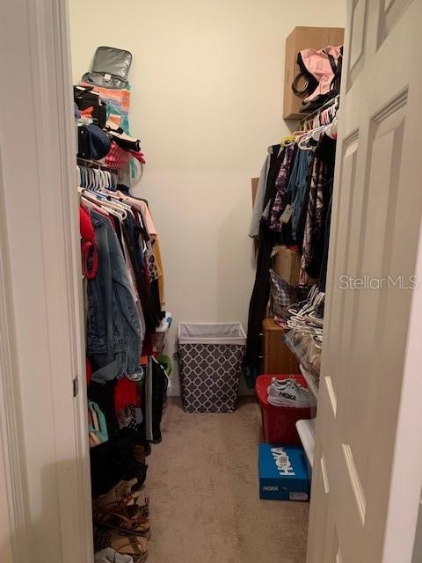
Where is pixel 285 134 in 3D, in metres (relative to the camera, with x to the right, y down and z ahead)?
(0.52, -1.02, 2.68)

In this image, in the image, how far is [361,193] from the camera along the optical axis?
77 centimetres

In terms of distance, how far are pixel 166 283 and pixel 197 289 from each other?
234mm

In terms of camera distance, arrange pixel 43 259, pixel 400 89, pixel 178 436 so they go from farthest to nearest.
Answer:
pixel 178 436 → pixel 43 259 → pixel 400 89

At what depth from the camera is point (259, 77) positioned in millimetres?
2596

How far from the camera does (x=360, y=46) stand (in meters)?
0.86

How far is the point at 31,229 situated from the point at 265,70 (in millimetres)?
2249

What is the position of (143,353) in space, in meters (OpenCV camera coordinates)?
(-0.38, 0.40, 2.15)

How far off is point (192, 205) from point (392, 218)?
89.3 inches

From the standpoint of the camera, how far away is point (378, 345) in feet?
1.92

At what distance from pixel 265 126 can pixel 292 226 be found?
859 mm

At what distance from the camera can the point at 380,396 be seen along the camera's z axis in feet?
1.83

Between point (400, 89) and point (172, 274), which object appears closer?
point (400, 89)

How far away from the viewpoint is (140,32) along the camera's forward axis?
2.50m

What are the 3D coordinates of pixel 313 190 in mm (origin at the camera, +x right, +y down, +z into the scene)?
(481, -427, 1808)

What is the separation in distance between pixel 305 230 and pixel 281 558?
147 centimetres

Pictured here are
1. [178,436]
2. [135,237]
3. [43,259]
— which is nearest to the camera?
[43,259]

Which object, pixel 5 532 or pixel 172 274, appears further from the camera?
pixel 172 274

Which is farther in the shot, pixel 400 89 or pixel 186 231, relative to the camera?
pixel 186 231

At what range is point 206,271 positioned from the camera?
2854 mm

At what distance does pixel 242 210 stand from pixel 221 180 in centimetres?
26

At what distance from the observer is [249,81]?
2600 millimetres

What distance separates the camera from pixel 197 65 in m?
2.56
